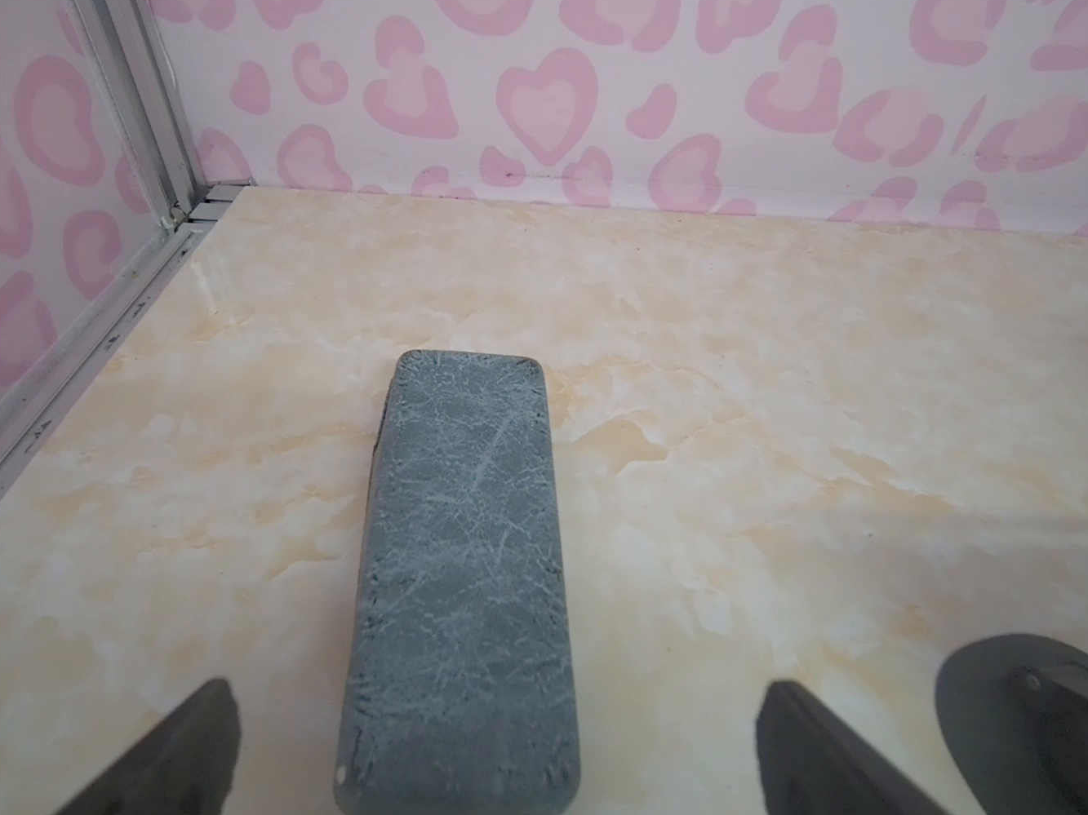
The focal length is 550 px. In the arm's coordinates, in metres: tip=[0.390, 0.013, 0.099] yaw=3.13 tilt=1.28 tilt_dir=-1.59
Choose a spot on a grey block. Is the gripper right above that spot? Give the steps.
Grey block: at (459, 702)
Going straight down, the gripper lands at: (482, 812)
Offset right in the picture ≈ -0.006 m
Offset up in the picture ≈ 0.023 m
Picture right, in the arm's axes = (cos(yaw), sin(yaw)) = (cos(3.13), sin(3.13)) = (-1.000, 0.012)
Picture up, in the arm's axes = (-sin(yaw), cos(yaw)) = (-0.012, -1.000)
Move = offset right × picture right + offset up × picture up = -0.006 × (-1.000, 0.012) + 0.023 × (-0.012, -1.000) = (0.006, -0.023) m
New position = tip + move = (0.390, 0.013) + (0.006, -0.023) = (0.396, -0.010) m
Length of the move = √(0.006² + (-0.023)²) = 0.024 m
Lined up (within 0.02 m)? 0.024 ≥ 0.02, so no
